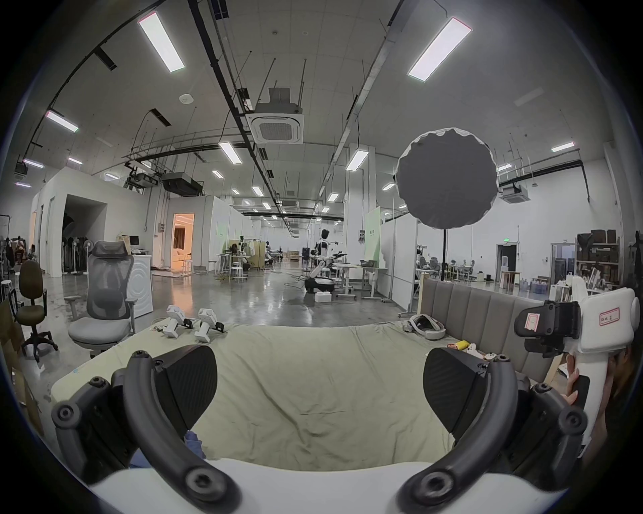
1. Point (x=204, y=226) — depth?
619.4 centimetres
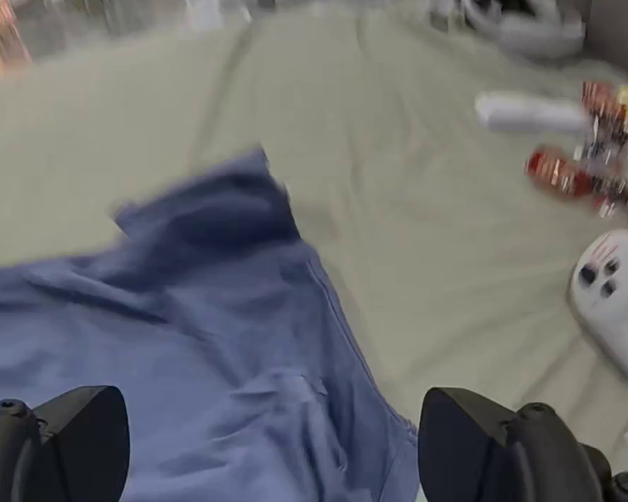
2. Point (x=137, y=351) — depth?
25.0 centimetres
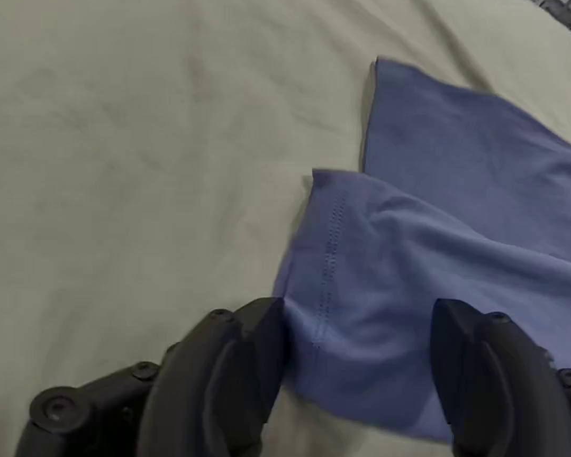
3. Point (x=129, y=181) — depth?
14.0 centimetres
